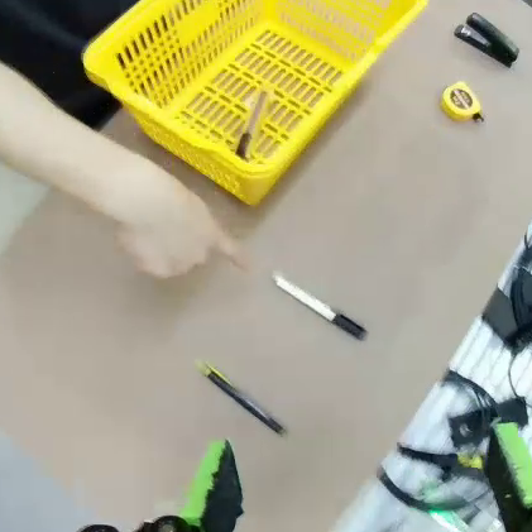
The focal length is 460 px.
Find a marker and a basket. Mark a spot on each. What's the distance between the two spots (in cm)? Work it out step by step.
Marker: at (340, 320), depth ≈ 57.5 cm
Basket: at (186, 61), depth ≈ 54.3 cm
Difference in the image plane ≈ 40.8 cm
Depth difference = 57.5 - 54.3 = 3.2 cm
Distance = √(difference in the image plane² + depth difference²) = √(40.8² + 3.2²) = 40.9 cm
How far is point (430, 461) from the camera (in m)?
0.707
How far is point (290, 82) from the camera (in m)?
0.621
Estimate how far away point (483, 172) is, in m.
0.663
